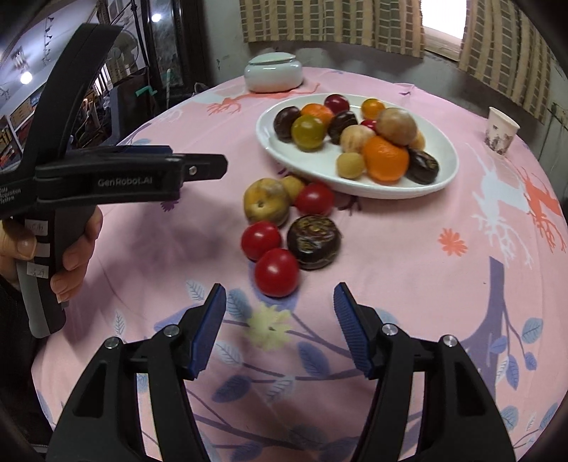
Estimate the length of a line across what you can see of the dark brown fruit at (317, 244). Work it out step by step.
Actual size ≈ 4.1 cm
Endpoints: (299, 217), (330, 264)
Size in the image = sqrt((330 - 299)^2 + (264 - 217)^2) = 56 px
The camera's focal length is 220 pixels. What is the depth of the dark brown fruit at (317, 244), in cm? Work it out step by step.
Distance from the camera = focal length * actual size / size in the image = 220 * 4.1 / 56 = 16.1 cm
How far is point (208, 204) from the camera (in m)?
0.212
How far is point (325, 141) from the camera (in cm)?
25.2
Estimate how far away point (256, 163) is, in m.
0.246
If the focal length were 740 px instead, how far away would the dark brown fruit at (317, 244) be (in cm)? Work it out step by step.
Distance from the camera = focal length * actual size / size in the image = 740 * 4.1 / 56 = 54.2 cm
